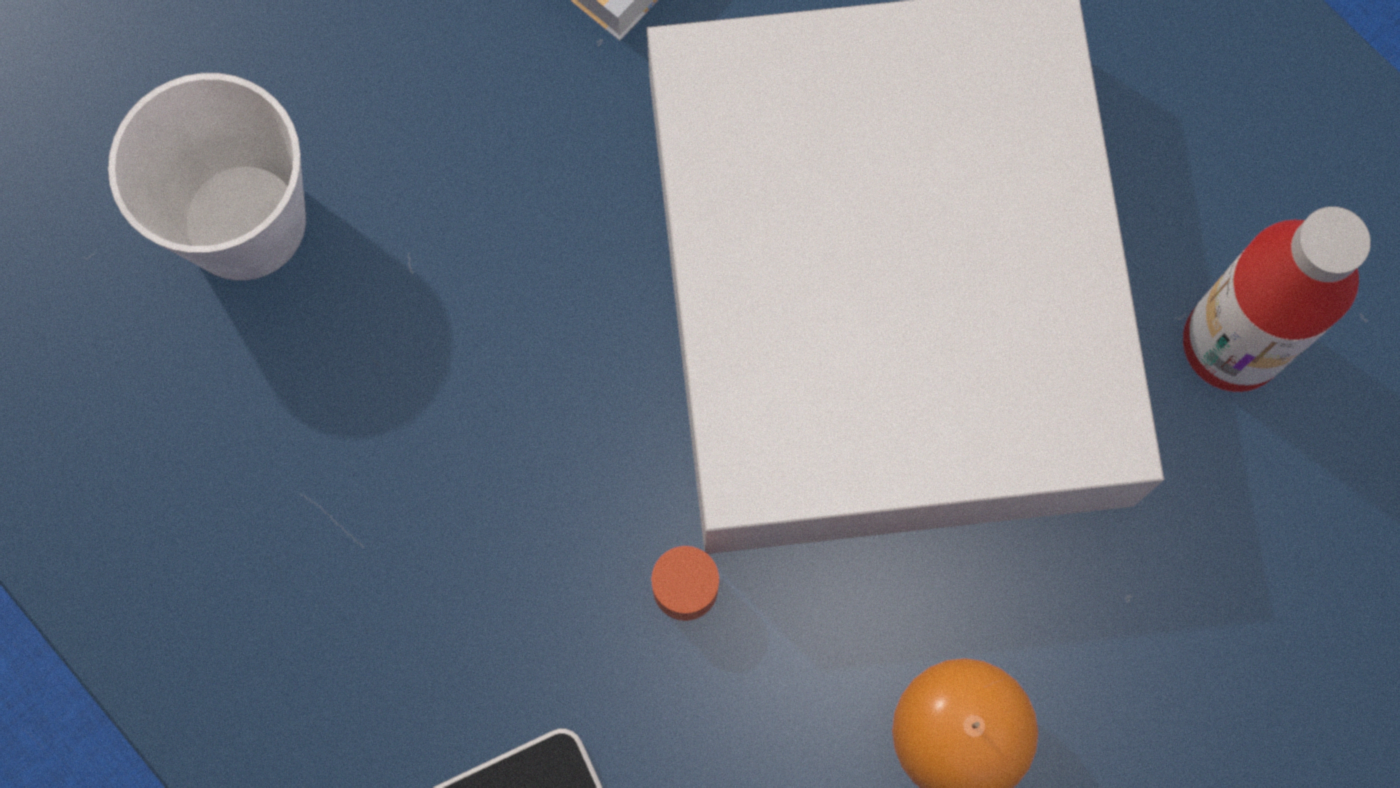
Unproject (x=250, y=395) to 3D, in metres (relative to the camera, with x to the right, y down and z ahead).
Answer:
(-0.227, 0.001, 0.990)

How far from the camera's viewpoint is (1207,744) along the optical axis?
37.39 inches

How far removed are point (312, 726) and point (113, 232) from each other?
27.7cm

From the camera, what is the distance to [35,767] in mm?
1793

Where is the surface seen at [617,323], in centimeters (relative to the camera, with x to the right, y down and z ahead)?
(-4.2, -3.6, 100.1)

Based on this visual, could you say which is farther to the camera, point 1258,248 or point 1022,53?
point 1022,53

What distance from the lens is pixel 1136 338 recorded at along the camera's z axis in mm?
931

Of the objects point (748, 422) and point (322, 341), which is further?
point (322, 341)

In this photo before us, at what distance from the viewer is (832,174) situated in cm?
95.1

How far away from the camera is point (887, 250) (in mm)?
942

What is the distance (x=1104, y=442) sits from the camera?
0.92 metres

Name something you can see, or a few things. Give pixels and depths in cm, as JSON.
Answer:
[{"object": "box", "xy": [897, 271], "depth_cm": 93.9}, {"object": "cap", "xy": [685, 583], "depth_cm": 93.9}]

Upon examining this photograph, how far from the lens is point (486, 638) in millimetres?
961

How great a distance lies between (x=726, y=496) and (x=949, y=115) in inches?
8.64

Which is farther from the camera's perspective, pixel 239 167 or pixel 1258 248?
pixel 239 167

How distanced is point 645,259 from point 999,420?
207mm

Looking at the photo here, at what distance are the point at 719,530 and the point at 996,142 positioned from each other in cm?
23.5

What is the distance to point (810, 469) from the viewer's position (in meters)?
0.92
